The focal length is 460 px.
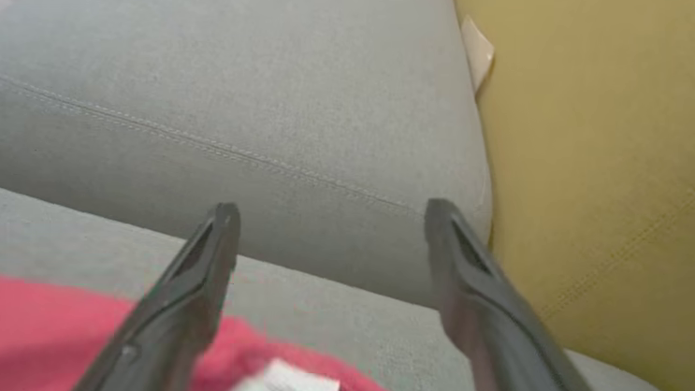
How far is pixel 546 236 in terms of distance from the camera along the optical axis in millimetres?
449

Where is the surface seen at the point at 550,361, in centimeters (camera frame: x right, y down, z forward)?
(3.0, 2.4, 7.0)

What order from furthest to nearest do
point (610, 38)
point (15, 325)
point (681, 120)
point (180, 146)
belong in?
point (610, 38) → point (180, 146) → point (681, 120) → point (15, 325)

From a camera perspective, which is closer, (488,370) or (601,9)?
(488,370)

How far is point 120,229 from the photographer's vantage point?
0.970 ft

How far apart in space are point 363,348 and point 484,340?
218mm

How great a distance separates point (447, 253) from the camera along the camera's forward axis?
94 millimetres

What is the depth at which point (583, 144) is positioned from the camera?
17.17 inches

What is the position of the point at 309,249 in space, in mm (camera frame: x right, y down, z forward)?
(-37, 51, 441)

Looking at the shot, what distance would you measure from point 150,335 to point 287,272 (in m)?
0.26

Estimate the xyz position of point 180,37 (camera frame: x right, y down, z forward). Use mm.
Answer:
(-168, -159, 449)

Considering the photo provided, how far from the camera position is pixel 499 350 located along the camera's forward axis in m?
0.07

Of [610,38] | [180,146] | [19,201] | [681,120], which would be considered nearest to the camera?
[19,201]

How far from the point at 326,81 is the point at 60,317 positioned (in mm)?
349

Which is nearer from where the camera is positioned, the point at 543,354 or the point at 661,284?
the point at 543,354

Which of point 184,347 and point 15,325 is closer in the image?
point 184,347

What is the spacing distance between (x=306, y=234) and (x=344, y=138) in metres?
0.10

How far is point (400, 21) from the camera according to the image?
0.66 metres

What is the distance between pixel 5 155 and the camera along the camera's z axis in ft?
1.29

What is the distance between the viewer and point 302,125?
43.7cm

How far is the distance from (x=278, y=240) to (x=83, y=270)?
200 millimetres

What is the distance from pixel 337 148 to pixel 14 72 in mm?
293

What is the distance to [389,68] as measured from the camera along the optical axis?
0.55 metres
